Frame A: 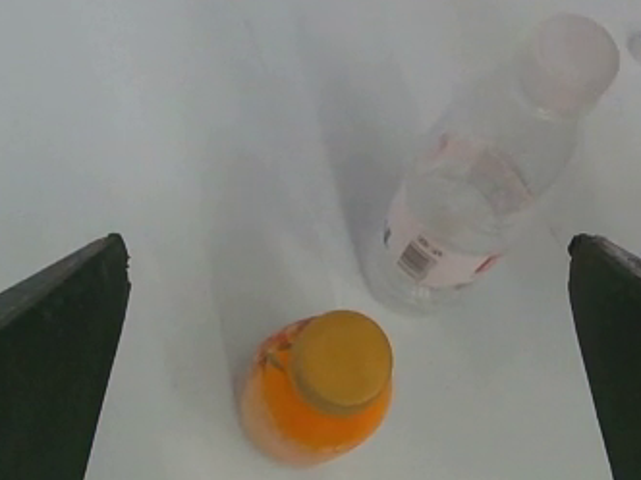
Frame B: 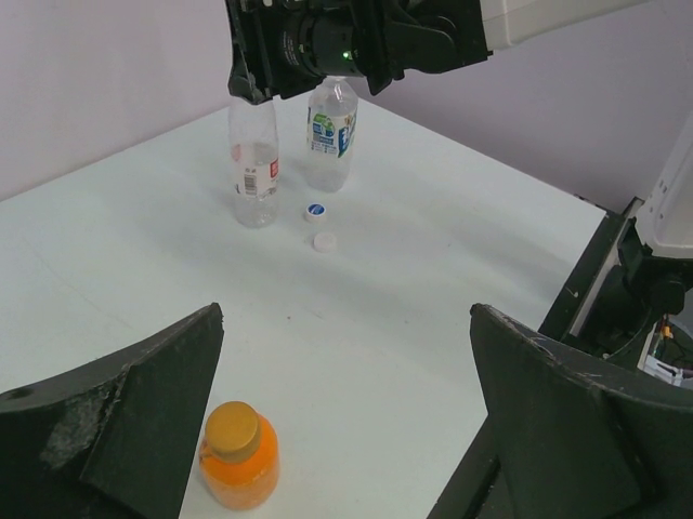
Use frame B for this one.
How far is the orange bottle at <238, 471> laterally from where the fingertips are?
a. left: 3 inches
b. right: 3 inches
a
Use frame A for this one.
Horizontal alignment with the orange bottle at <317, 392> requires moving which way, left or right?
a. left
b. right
a
